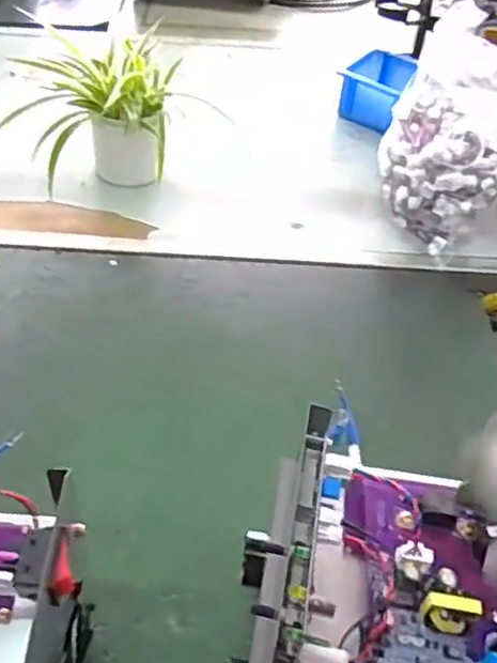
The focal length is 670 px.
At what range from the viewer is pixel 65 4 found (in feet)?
4.221

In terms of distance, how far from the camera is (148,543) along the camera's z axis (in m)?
0.532

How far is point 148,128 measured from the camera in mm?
760

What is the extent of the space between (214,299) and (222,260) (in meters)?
0.060

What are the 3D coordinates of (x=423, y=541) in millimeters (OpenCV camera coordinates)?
(95, 113, 386)

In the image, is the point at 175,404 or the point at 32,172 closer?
the point at 175,404

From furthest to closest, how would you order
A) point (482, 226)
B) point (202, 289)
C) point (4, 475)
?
point (482, 226), point (202, 289), point (4, 475)

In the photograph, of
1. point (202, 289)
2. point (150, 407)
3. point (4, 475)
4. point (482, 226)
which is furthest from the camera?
point (482, 226)

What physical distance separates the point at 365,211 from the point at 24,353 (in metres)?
0.435

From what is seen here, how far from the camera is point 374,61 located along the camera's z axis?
970mm

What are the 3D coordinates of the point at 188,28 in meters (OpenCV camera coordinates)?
(-0.108, -0.548, 1.174)

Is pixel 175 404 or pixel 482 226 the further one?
pixel 482 226

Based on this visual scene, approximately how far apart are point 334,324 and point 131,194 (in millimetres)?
305

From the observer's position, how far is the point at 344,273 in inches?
28.96

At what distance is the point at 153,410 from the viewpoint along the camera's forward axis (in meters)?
0.655

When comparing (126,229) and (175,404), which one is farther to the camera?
(126,229)

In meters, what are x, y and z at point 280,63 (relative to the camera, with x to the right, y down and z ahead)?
(0.055, -0.459, 1.126)

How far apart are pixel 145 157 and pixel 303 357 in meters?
0.310

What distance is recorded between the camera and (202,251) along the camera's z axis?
77.4 cm

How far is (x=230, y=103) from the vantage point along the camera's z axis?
99.0 centimetres

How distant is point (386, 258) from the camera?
0.774 m

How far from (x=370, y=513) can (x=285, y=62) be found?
2.986ft

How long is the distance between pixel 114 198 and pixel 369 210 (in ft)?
1.028
